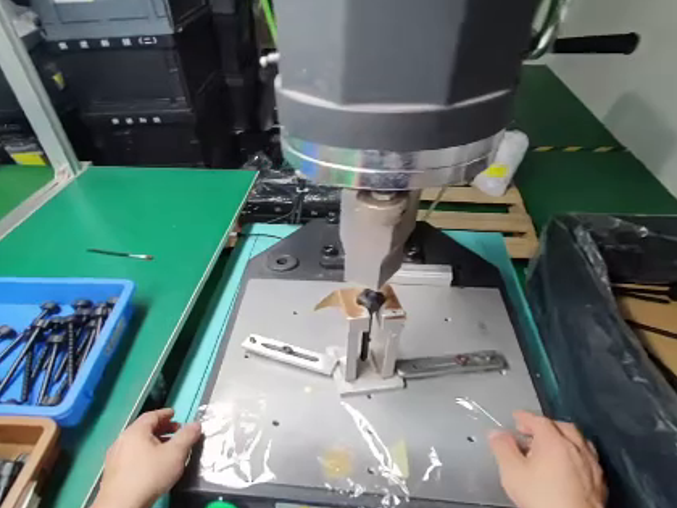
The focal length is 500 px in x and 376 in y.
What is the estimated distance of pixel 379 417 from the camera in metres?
0.560

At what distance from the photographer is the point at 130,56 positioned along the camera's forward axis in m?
1.291

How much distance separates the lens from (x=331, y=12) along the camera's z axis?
230mm

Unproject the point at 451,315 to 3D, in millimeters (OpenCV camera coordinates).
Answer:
(149, 110, 707)

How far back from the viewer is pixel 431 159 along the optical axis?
1.052 ft

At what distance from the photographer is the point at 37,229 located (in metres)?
1.157

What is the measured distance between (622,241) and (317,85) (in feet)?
2.066

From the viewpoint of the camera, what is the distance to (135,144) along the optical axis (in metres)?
1.498

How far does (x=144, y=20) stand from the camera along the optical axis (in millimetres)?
1237

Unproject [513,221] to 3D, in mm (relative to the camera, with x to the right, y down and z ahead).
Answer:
(669, -169, 2057)

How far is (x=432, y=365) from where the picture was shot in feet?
2.004

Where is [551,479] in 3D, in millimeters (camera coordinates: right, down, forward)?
(171, 244, 443)

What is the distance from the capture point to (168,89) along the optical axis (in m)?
1.375
